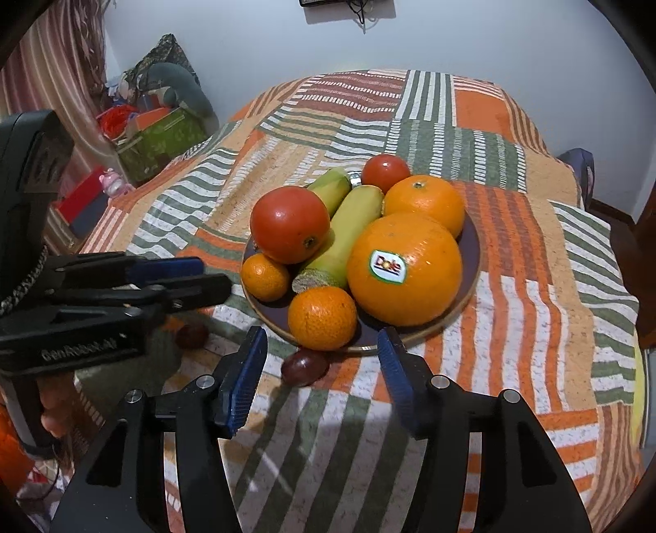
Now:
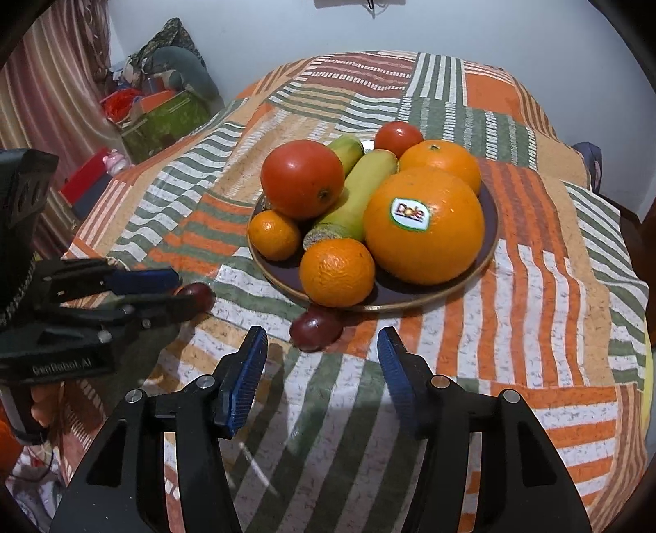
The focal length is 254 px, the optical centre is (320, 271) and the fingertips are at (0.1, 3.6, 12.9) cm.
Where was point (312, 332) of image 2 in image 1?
[301, 371]
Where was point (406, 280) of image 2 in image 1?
[388, 322]
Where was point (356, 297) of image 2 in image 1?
[339, 342]
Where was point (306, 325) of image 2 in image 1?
[295, 365]
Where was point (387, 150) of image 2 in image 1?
[373, 186]
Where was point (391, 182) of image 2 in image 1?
[373, 231]
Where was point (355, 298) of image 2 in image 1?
[338, 343]
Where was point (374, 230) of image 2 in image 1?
[356, 281]
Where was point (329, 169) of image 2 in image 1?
[314, 218]
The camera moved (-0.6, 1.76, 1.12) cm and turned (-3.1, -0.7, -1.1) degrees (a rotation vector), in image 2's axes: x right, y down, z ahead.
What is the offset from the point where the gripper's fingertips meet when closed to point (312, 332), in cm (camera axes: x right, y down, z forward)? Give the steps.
Same point in image 1: (301, 371)
Lens distortion: too large to triangulate
Depth ≈ 12.5 cm
Right of the camera = (x − centre x) × depth ÷ focal length = (312 − 320) × 12.5 ÷ 254 = -0.4 cm
Down from the camera = (y − centre y) × depth ÷ focal length = (332 − 271) × 12.5 ÷ 254 = 3.0 cm
From the fingertips = (right, down, depth) − fingertips = (-0.4, 3.0, 12.5) − (0.1, 3.6, 12.9) = (-0.5, -0.6, -0.4) cm
Is that point where the fingertips would close? yes
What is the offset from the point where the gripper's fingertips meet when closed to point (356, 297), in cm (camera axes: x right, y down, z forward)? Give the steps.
Same point in image 1: (339, 342)
Lens distortion: small
Without the rotation = (339, 342) rotated by (3.1, 0.7, 1.1) degrees = (341, 328)
Parallax in y = 328 − 297 = 31 px
Pixels from centre = 328 − 271 = 57 px
Depth = (focal length × move down − pixels from centre × move ahead) ÷ parallax = (254 × 1.76 − 57 × 1.12) ÷ 31 = (447.04 − 63.84) ÷ 31 = 383.2 ÷ 31 = 12.4 cm
Right of the camera = (x − centre x) × depth ÷ focal length = (356 − 320) × 12.4 ÷ 254 = 1.8 cm
Down from the camera = (y − centre y) × depth ÷ focal length = (297 − 271) × 12.4 ÷ 254 = 1.3 cm
From the fingertips = (right, down, depth) − fingertips = (1.8, 1.3, 12.4) − (0.1, 3.6, 12.9) = (1.7, -2.3, -0.5) cm
Is that point where the fingertips would close? no
